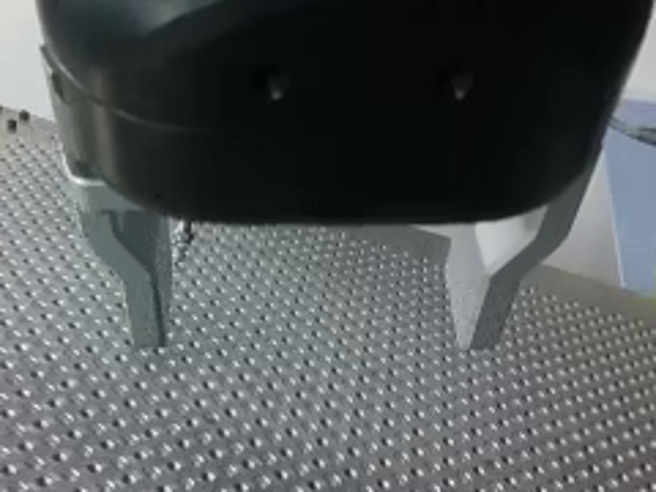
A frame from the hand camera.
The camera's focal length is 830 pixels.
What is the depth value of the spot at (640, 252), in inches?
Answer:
36.5 in
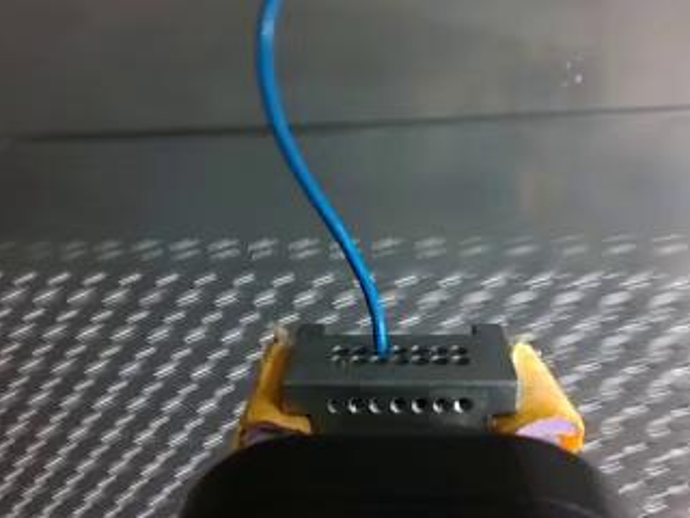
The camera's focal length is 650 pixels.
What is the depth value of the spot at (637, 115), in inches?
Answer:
10.0 in
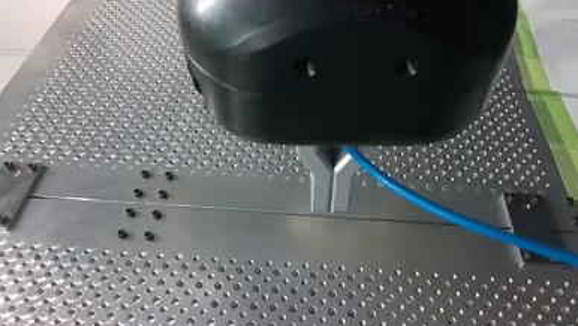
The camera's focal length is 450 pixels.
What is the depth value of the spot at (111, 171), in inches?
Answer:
22.9 in
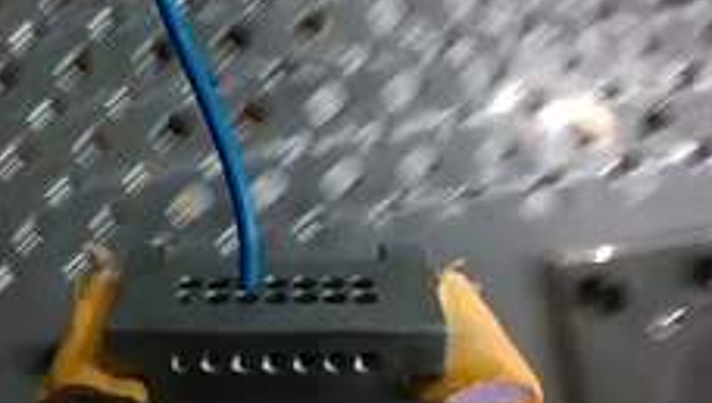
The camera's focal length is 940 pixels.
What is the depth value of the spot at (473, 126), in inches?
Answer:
9.5 in
